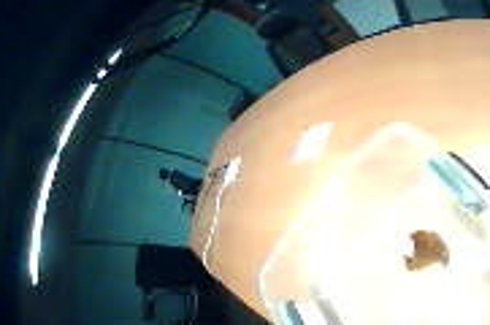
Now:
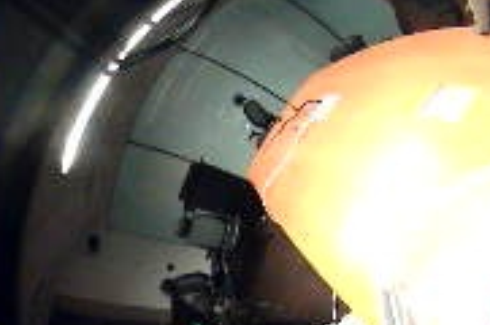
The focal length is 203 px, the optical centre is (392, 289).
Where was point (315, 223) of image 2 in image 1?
[247, 274]
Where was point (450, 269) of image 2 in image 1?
[334, 278]
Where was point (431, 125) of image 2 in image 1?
[304, 168]
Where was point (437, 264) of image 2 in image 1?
[325, 277]
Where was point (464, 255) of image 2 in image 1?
[339, 265]
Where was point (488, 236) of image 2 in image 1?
[350, 245]
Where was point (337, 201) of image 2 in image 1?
[256, 252]
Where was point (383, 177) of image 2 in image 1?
[280, 222]
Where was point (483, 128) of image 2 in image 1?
[337, 157]
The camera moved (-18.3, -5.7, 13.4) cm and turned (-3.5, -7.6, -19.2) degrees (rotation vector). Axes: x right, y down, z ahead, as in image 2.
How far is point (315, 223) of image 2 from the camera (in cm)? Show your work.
In image 1: (247, 274)
Lens distortion: too large to triangulate
Estimated depth ≈ 71.1 cm
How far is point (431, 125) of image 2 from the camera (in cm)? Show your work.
In image 1: (304, 168)
Lens distortion: too large to triangulate
Estimated depth ≈ 49.4 cm
